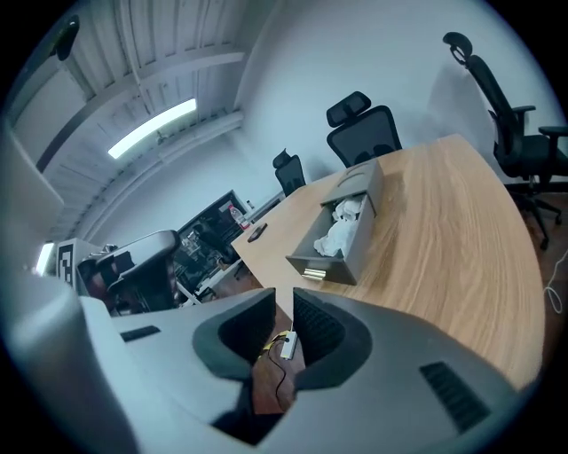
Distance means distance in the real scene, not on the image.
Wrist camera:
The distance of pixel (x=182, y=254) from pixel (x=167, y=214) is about eighty-eight centimetres.
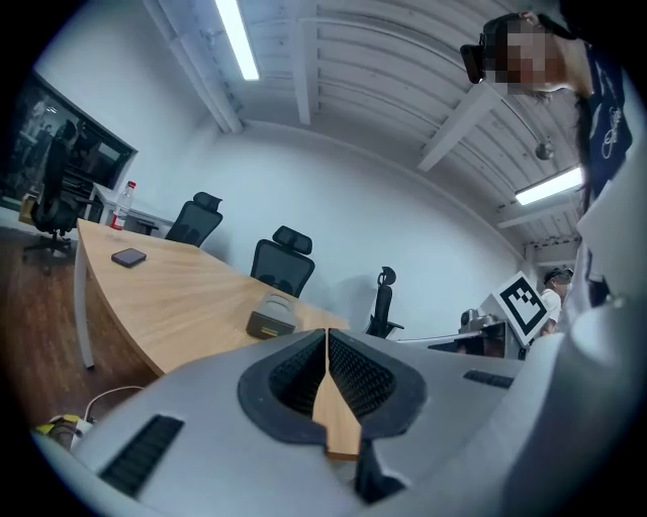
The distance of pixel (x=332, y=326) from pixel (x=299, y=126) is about two hundred thirty-eight centimetres.
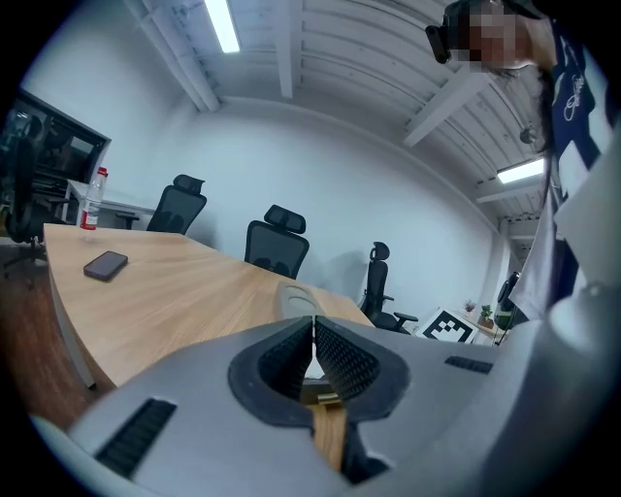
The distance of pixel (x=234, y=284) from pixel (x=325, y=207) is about one hundred thirty-six centimetres.
